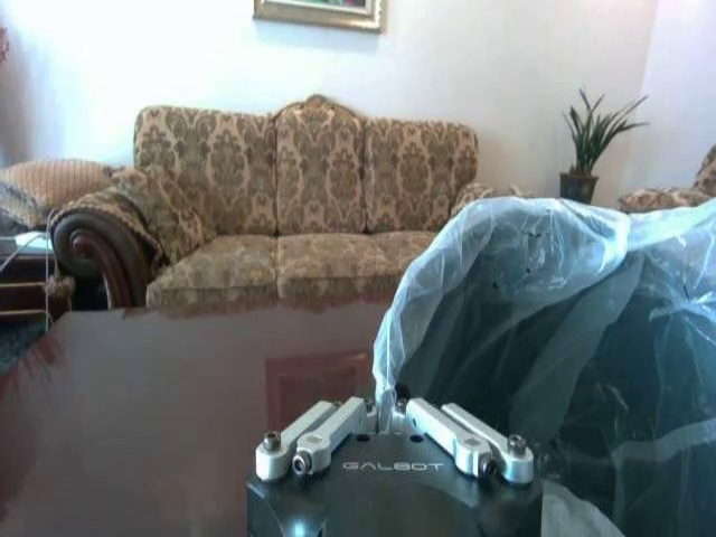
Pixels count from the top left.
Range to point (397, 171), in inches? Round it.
88 inches.

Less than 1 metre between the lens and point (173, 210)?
No.

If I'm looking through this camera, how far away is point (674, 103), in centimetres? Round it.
270 centimetres.

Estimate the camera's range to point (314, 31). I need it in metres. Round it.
2.30 metres.

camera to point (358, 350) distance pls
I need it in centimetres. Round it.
101 centimetres.

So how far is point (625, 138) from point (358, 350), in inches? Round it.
122 inches.

